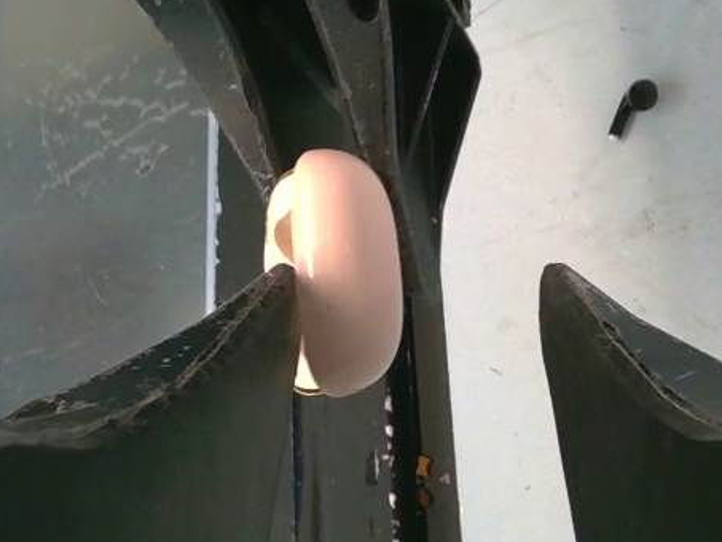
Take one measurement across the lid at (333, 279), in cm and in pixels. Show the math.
Physical size: about 5.6 cm
Opposite edges: (318, 148), (347, 395)
Size in pixels = sqrt((347 - 318)^2 + (395 - 148)^2) = 249 px
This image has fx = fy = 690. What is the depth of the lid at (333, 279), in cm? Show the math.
Depth = focal length * physical size / size in pixels = 690 * 5.6 / 249 = 15.5 cm
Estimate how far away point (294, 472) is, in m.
0.370
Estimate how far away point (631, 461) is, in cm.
8.4
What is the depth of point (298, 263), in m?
0.148
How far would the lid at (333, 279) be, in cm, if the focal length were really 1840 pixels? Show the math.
Depth = focal length * physical size / size in pixels = 1840 * 5.6 / 249 = 41.4 cm
